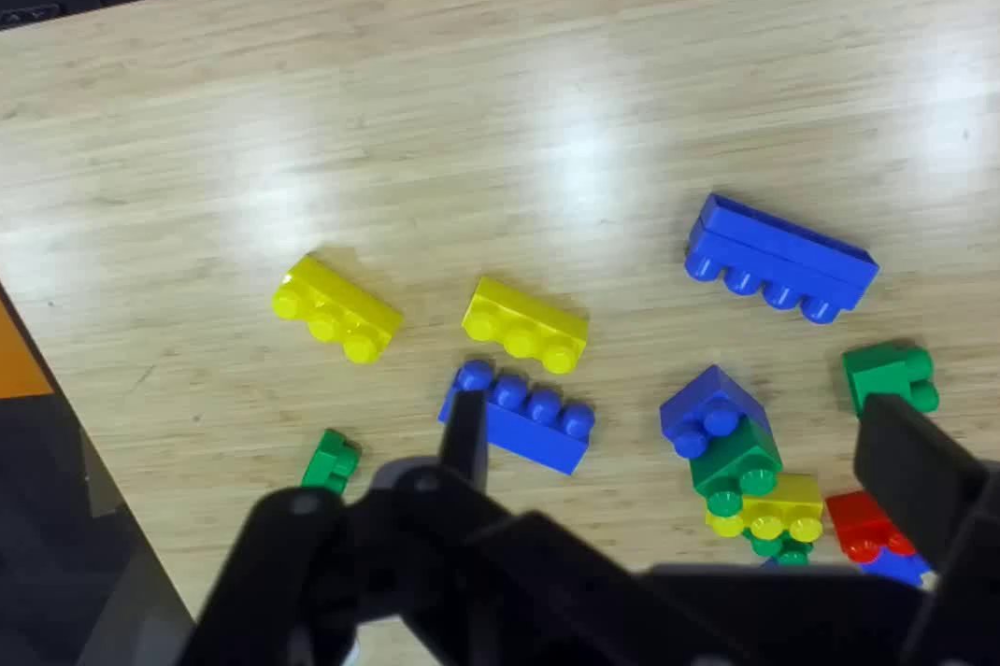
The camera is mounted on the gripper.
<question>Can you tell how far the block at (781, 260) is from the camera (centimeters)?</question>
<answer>roughly 50 cm</answer>
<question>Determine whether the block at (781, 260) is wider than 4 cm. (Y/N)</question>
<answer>Y</answer>
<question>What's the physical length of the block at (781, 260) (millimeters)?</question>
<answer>roughly 136 mm</answer>
